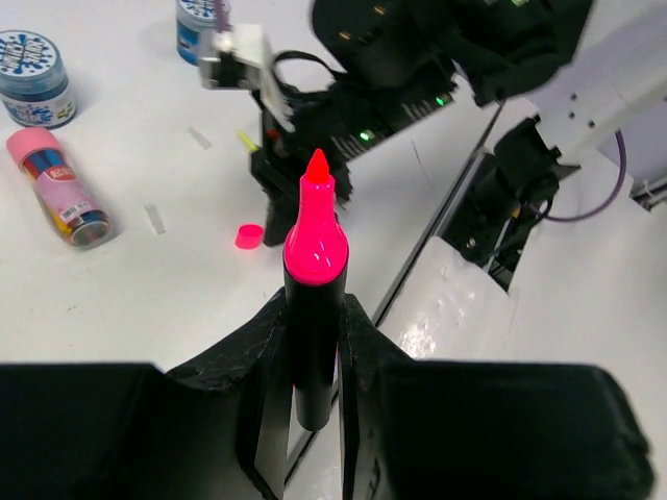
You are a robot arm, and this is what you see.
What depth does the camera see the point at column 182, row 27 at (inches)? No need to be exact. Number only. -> 20
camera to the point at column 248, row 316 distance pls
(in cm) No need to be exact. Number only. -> 42
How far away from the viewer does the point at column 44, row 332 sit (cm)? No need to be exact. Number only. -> 35
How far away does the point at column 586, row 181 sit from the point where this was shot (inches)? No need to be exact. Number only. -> 27
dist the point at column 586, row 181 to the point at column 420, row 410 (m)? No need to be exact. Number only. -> 0.80
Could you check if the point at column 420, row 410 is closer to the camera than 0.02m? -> no
